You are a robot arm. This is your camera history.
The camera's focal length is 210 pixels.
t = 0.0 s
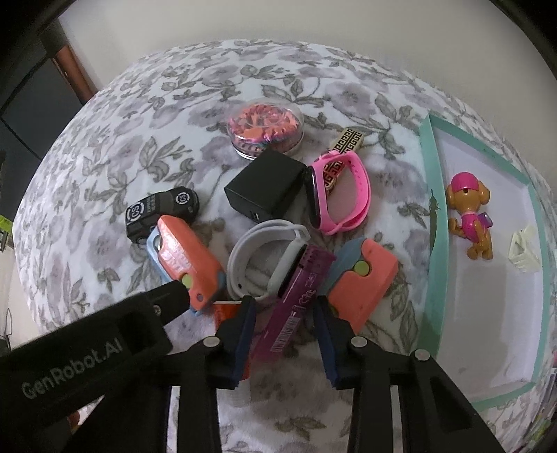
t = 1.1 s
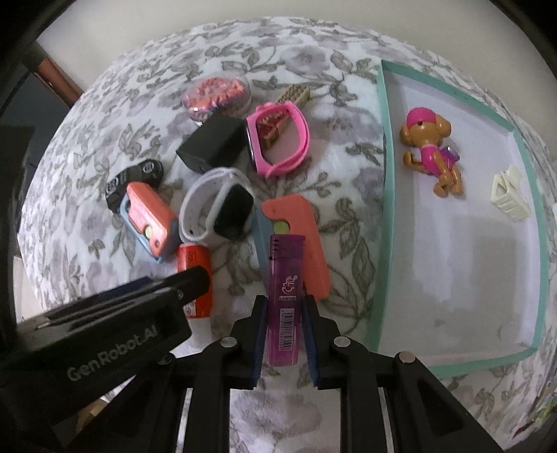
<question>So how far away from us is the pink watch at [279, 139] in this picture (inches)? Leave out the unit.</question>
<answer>6.7</answer>
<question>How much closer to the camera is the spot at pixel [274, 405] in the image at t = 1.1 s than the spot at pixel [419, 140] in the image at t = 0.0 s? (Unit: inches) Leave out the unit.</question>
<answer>2.3</answer>
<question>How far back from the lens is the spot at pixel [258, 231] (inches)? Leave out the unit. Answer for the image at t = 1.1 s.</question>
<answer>5.4</answer>
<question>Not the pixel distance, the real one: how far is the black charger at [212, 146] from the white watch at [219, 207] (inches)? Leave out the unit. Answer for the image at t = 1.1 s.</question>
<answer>2.1</answer>
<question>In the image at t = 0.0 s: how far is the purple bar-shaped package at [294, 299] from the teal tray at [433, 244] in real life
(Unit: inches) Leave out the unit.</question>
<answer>4.9</answer>
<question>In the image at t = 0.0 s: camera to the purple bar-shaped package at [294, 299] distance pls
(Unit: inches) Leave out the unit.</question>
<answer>4.5</answer>
